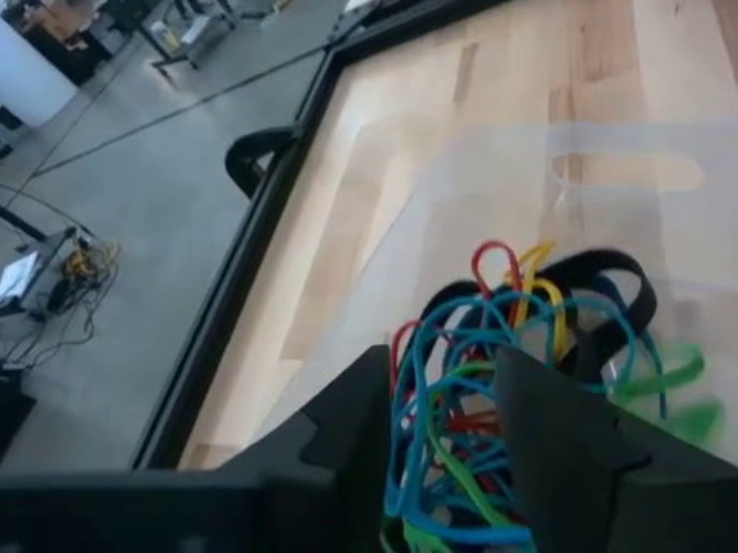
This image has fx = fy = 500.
Q: How far back from the spot at (483,415) is the spot at (66,115) along the optical axis? A rough figure will do. Use a full sentence.
A: Taking the spot at (483,415) as the reference, the spot at (66,115) is farther away by 189 inches.
Q: between the spot at (96,249) and the spot at (511,357) which is further from camera
Use a full sentence.
A: Of the spot at (96,249) and the spot at (511,357), the one with the larger depth is the spot at (96,249).
Q: checking depth order, the spot at (440,51) or the spot at (452,331) nearer the camera? Use a full sentence.
A: Between the spot at (440,51) and the spot at (452,331), the one more in the foreground is the spot at (452,331).
Q: So how far away from us is the spot at (429,260) in this picture? A rough figure will do. Use a full sentence.
A: The photo places the spot at (429,260) at a depth of 12 inches.
